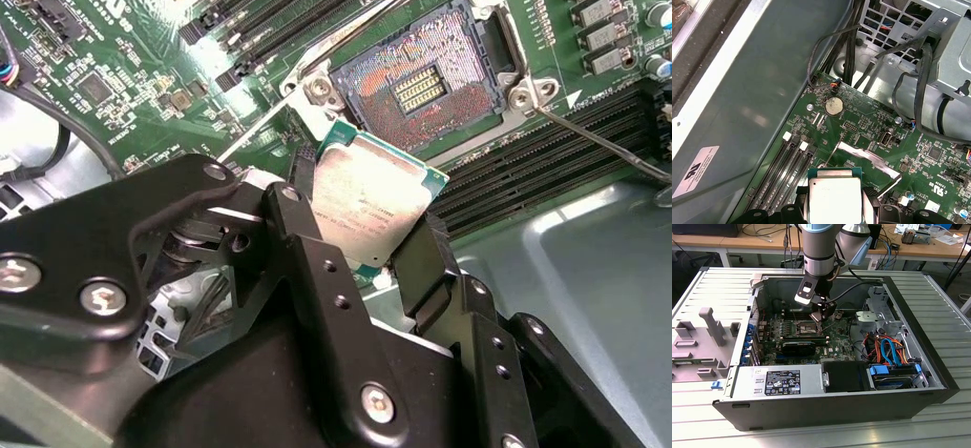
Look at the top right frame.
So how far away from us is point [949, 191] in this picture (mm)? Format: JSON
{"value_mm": 197}
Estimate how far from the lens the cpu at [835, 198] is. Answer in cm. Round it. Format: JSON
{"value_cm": 15}
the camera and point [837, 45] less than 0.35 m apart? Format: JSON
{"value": true}
